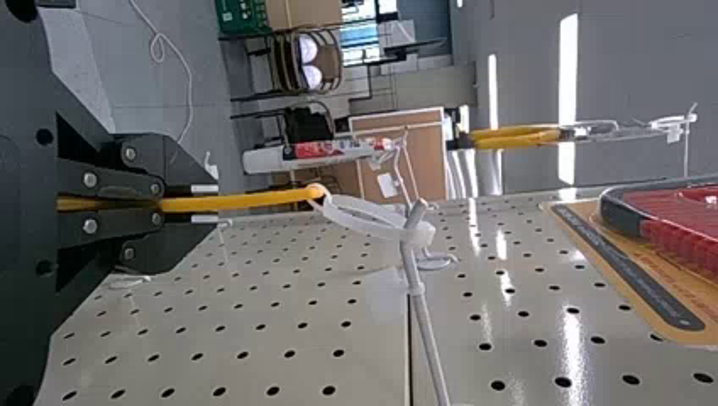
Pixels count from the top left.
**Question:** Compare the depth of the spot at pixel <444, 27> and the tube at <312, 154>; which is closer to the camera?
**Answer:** The tube at <312, 154>.

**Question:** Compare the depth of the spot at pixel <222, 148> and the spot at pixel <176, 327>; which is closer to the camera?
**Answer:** The spot at pixel <176, 327>.

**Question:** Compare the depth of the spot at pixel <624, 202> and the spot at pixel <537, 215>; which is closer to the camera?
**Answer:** The spot at pixel <624, 202>.

